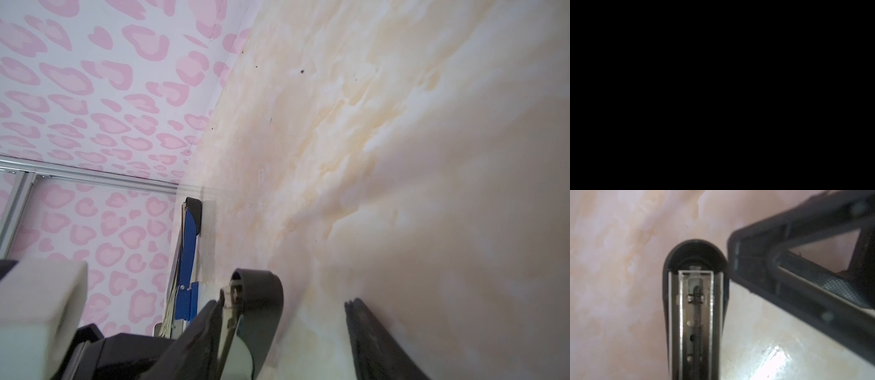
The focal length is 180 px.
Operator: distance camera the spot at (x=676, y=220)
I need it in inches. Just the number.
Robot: 4.4
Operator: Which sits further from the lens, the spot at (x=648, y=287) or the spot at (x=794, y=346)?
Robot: spot at (x=794, y=346)
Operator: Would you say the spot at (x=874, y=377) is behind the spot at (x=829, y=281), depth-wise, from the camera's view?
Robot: Yes
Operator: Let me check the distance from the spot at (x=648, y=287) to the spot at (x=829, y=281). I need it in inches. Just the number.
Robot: 4.2
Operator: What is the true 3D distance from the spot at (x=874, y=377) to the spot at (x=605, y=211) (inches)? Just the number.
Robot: 8.3
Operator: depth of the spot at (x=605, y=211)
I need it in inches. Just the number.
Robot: 4.0
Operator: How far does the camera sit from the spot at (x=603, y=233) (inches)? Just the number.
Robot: 4.0
